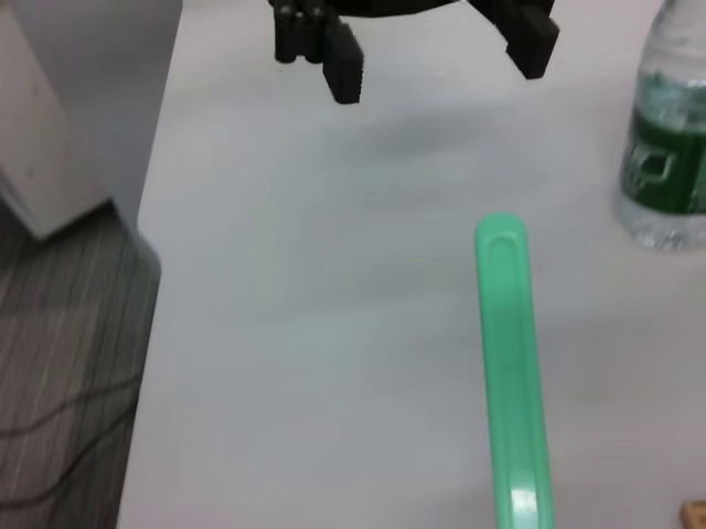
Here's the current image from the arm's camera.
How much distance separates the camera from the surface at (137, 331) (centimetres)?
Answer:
146.2 centimetres
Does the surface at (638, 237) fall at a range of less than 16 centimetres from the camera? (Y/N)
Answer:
N
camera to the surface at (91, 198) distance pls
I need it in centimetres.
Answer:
167.4 centimetres
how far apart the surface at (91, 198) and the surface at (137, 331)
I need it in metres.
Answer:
0.418 metres
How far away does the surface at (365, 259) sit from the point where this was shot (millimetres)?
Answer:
414 millimetres
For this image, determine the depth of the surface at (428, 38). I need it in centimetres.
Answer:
58.7 centimetres
